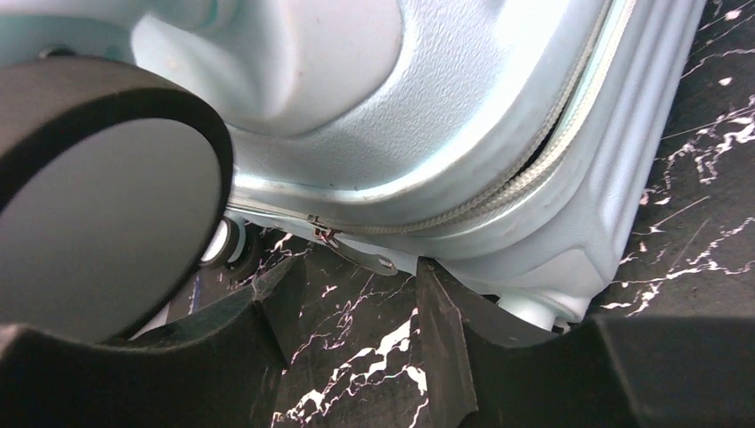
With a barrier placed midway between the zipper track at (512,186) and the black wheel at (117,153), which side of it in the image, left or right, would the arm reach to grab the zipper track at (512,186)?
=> Right.
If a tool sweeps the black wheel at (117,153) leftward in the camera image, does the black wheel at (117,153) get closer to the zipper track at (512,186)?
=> No.
